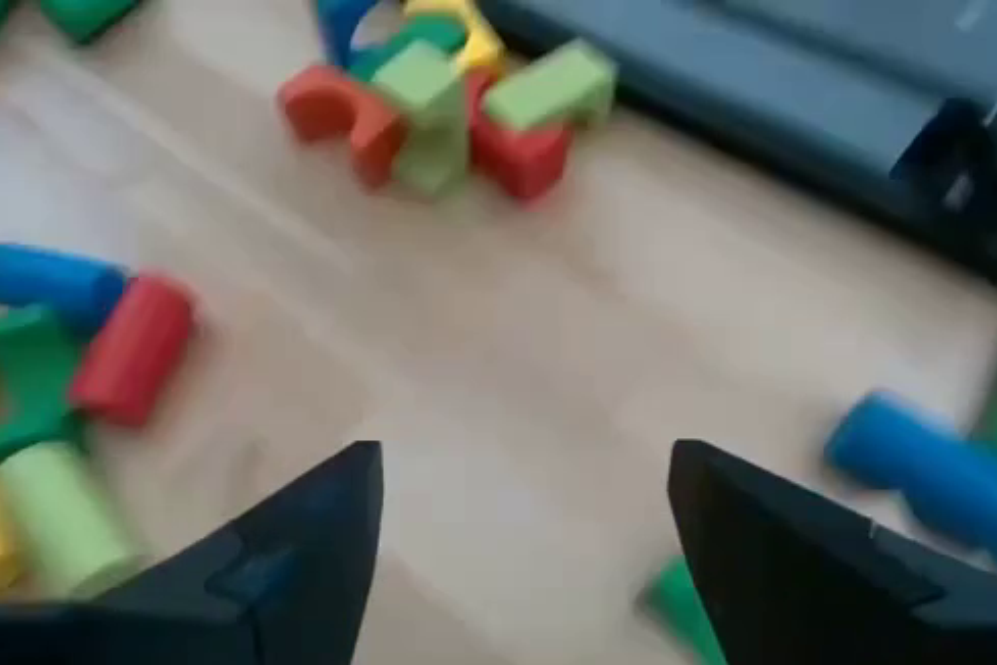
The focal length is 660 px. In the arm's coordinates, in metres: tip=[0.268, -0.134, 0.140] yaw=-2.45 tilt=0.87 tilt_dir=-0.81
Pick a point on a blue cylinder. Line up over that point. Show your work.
Blue cylinder: pixel (975, 498)
Where the gripper would land: (524, 610)
Error right in the picture ≈ 0.151 m
Error up in the picture ≈ 0.029 m
Picture right, in the arm's axes = (cos(yaw), sin(yaw)) = (cos(-2.45), sin(-2.45)) = (-0.770, -0.638)
Picture up, in the arm's axes = (-sin(yaw), cos(yaw)) = (0.638, -0.770)
Move = error right * picture right + error up * picture up = 0.151 * (-0.770, -0.638) + 0.029 * (0.638, -0.770) = (-0.098, -0.119) m
Goal = tip + move = (0.268, -0.134) + (-0.098, -0.119) = (0.170, -0.253) m
Length of the move = sqrt((-0.098)^2 + (-0.119)^2) = 0.154 m
Already lined up (within 0.02 m)? 0.154 >= 0.02, so no
